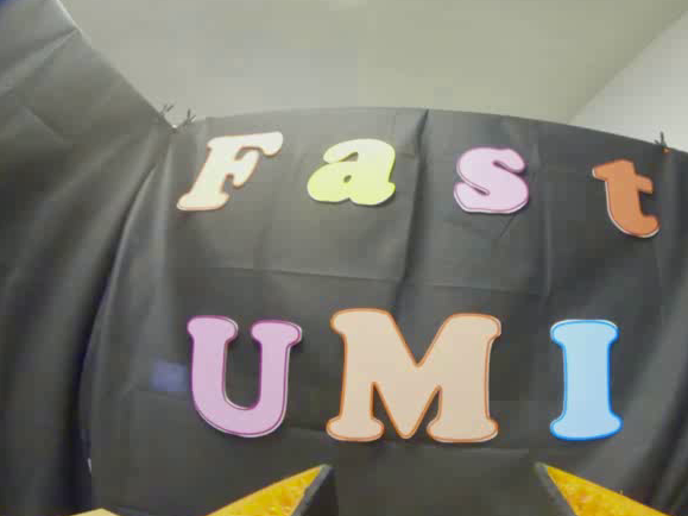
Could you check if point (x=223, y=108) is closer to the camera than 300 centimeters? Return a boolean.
true
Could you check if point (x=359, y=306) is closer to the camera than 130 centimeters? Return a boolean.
true
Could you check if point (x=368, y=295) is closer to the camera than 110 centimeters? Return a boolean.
true
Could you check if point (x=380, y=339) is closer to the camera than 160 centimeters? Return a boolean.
true
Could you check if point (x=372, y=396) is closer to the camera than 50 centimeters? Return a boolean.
false
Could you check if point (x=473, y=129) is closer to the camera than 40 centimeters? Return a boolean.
false
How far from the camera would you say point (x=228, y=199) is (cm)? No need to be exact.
104 centimeters
